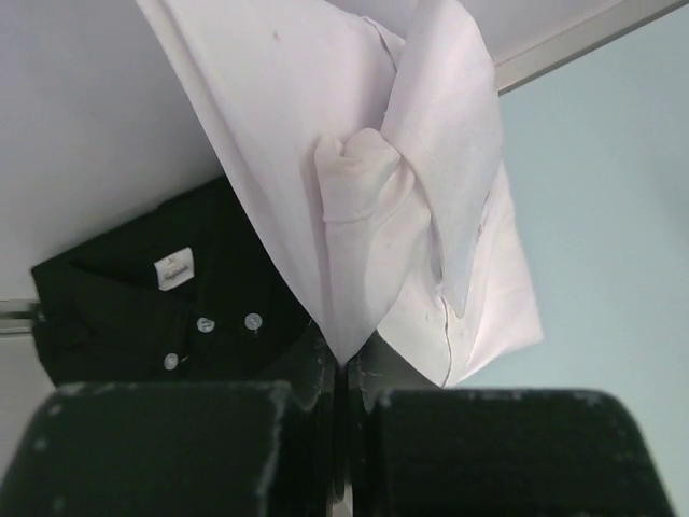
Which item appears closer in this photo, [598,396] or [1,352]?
[598,396]

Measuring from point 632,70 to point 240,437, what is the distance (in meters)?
0.404

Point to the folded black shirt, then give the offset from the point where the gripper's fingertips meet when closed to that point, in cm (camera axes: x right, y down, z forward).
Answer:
[163, 303], offset (-13.2, 1.2, 15.4)

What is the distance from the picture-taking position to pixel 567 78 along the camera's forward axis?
332mm

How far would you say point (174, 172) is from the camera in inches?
12.69

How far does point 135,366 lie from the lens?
0.310 metres

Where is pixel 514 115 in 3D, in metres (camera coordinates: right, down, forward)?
(0.134, -0.118, 0.338)

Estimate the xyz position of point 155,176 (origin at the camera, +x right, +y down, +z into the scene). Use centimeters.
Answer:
(-14.6, -6.5, 31.7)

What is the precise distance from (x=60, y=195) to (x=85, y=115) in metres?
0.085

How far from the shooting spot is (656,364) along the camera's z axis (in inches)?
11.72

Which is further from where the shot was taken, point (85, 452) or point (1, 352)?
point (1, 352)

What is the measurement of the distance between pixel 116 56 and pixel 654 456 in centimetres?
41.6

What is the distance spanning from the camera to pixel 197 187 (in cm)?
34.2

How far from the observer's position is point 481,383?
0.320 meters

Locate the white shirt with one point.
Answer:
[366, 194]

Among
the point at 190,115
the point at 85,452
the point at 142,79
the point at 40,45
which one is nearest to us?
the point at 85,452

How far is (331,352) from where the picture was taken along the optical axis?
9.6 centimetres

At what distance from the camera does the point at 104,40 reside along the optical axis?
20.1cm

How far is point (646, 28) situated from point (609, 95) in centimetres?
5.9
